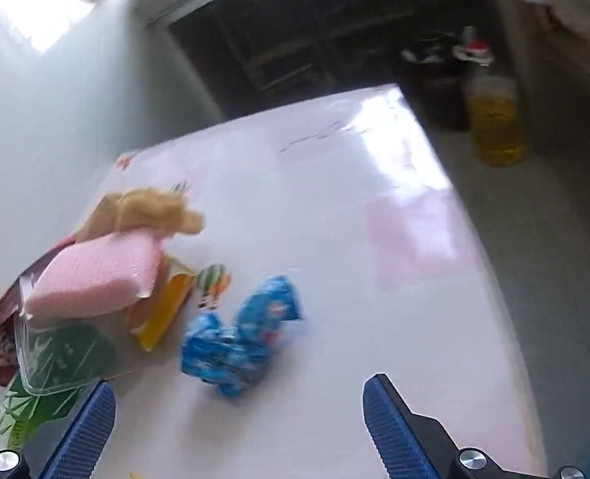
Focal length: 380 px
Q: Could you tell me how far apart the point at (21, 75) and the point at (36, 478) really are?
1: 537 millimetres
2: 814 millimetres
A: 2
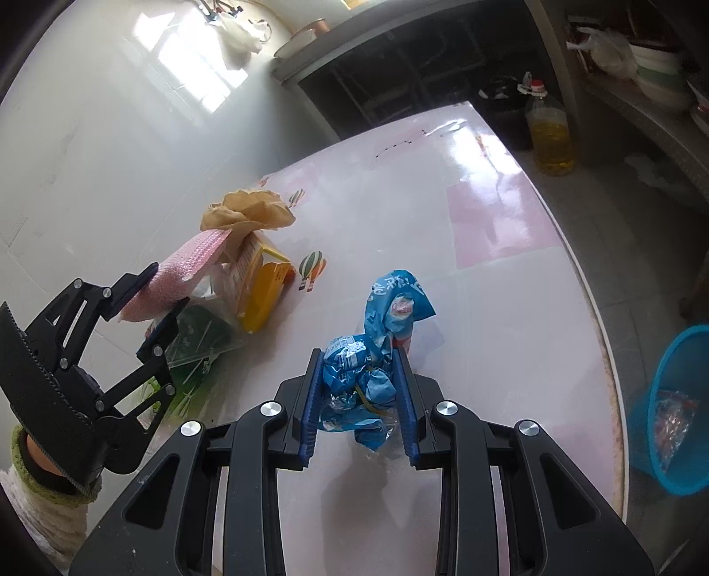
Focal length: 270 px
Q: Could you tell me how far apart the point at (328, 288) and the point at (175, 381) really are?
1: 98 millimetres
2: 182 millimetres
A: 2
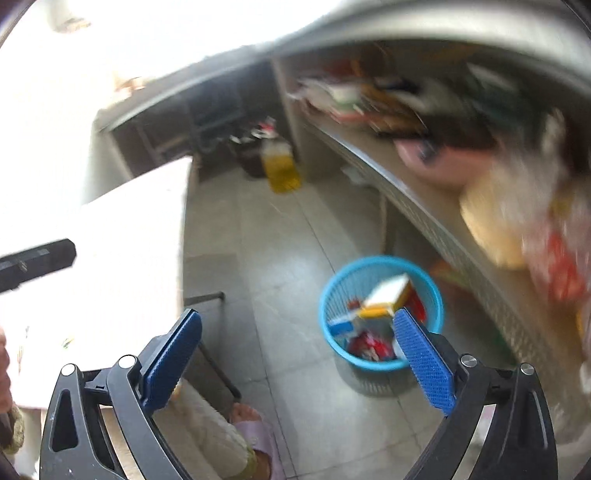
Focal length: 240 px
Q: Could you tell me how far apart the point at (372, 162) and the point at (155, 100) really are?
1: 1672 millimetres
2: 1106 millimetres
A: 2
